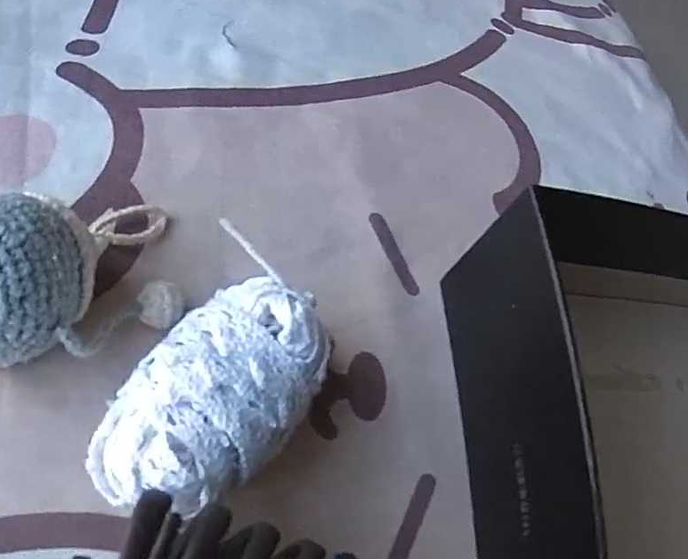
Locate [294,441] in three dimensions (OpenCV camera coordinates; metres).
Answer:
(-0.016, 0.053, 0.213)

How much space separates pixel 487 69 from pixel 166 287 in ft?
0.706

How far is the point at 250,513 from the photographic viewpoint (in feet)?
0.650

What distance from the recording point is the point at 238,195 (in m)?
0.250

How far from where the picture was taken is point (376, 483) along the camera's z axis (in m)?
0.215

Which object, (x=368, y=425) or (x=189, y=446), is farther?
(x=368, y=425)

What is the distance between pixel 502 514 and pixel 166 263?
0.142m

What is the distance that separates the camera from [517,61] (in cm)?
34.7

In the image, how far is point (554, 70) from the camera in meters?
0.355

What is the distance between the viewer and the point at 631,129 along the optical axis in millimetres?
356

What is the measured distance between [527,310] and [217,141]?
0.449 ft

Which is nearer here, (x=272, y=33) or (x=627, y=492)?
(x=627, y=492)

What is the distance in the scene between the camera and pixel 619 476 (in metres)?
0.246

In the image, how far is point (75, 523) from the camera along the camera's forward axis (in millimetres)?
180

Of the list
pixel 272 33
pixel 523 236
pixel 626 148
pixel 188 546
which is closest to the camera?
pixel 188 546

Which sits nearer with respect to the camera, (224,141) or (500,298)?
(500,298)

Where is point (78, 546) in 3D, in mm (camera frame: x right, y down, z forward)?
(-79, 80, 178)

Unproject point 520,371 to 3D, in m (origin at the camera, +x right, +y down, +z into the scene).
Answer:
(0.055, 0.027, 0.200)

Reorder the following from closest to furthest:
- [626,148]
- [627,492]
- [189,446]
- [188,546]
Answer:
[188,546] → [189,446] → [627,492] → [626,148]

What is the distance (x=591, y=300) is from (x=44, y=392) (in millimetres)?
221

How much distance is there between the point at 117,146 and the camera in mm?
246

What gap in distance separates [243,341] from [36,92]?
153 millimetres

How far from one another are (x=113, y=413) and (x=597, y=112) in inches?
11.99
